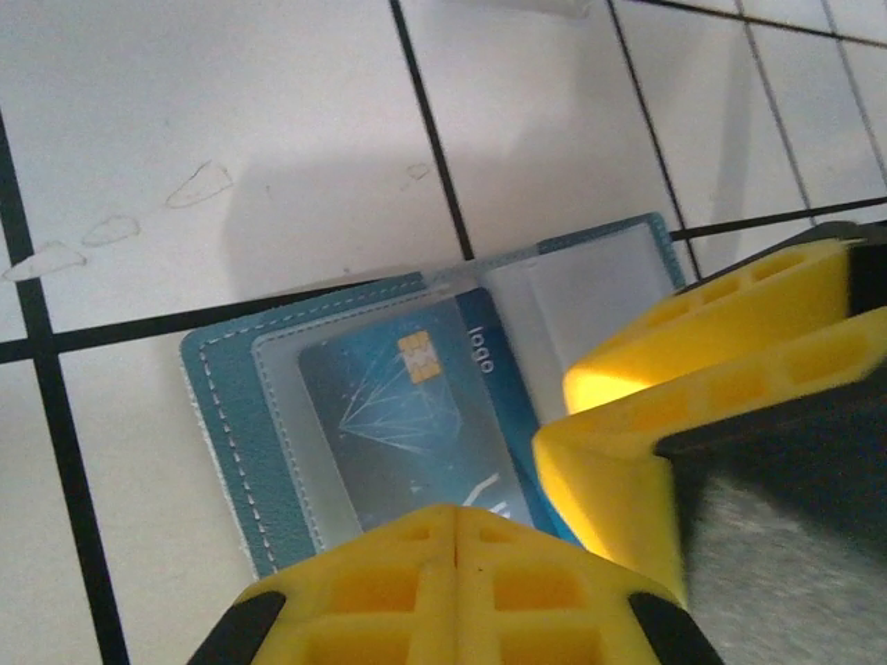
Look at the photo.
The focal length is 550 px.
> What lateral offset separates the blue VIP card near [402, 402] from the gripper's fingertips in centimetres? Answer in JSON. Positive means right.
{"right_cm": -1.0}
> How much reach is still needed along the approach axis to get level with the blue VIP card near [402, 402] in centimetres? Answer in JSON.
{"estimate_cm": 3.6}
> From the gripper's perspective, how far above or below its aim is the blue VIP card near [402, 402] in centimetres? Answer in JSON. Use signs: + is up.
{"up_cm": 0.4}
